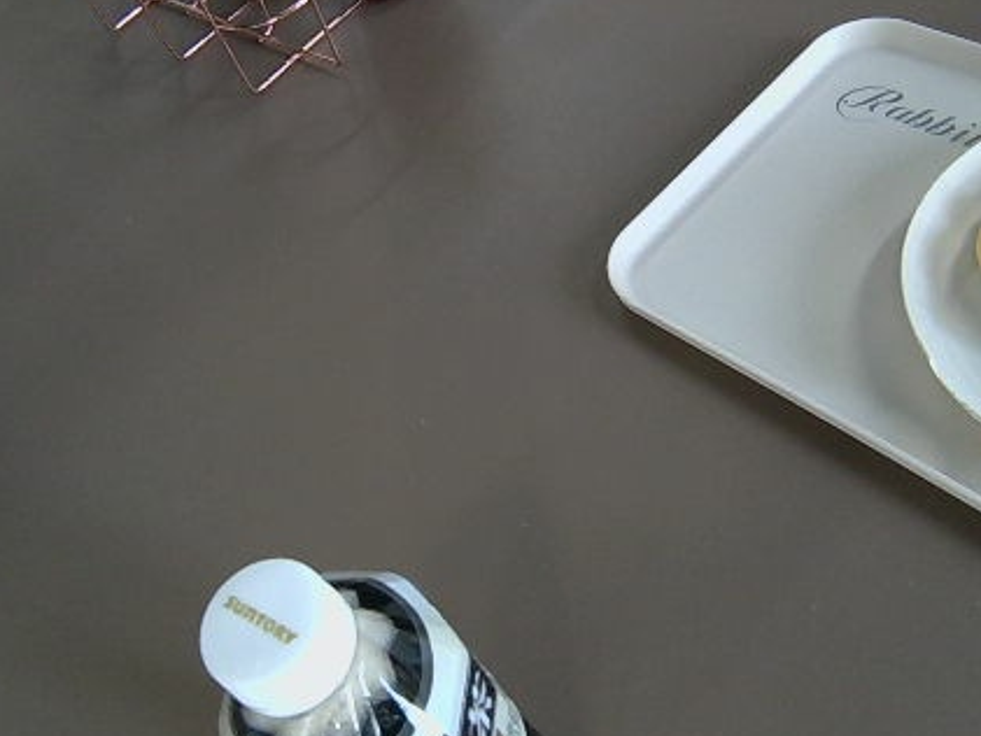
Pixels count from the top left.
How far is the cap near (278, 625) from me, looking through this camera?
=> Depth: 22.6 cm.
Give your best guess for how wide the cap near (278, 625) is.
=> About 3.3 cm.
